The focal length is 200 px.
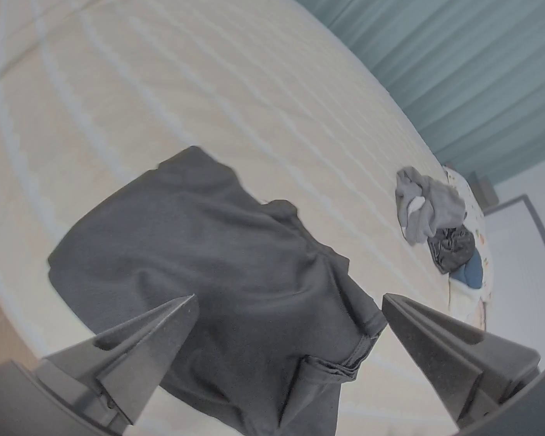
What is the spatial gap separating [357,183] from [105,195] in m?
0.355

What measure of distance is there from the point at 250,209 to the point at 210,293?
3.20 inches

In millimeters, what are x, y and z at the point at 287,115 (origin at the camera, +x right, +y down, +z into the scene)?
(22, -166, 301)

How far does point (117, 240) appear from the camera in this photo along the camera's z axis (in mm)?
129

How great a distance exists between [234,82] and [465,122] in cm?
157.0

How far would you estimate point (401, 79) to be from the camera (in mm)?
993

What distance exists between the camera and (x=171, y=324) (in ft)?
0.248

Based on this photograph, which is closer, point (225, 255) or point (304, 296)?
point (225, 255)

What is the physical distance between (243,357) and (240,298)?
0.167 feet

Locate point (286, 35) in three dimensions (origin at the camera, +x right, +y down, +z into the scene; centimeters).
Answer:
(2.9, -53.0, 45.0)

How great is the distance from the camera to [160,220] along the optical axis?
14.8 centimetres

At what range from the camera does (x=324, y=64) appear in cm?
50.1

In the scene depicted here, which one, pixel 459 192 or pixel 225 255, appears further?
pixel 459 192

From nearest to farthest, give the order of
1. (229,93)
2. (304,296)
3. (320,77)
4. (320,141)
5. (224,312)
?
(224,312) < (304,296) < (229,93) < (320,141) < (320,77)

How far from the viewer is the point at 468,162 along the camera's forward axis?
41.83 inches

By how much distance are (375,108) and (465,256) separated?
0.571 meters

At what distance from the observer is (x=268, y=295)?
17.0cm

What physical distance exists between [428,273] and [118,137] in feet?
1.981

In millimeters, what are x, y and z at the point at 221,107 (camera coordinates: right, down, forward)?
(-69, -142, 236)

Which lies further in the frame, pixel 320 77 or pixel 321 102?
pixel 320 77

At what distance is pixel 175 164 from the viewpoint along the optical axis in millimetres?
169

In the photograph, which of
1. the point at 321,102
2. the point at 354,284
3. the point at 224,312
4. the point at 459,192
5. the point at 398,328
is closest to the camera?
the point at 398,328

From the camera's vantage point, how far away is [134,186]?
148 millimetres
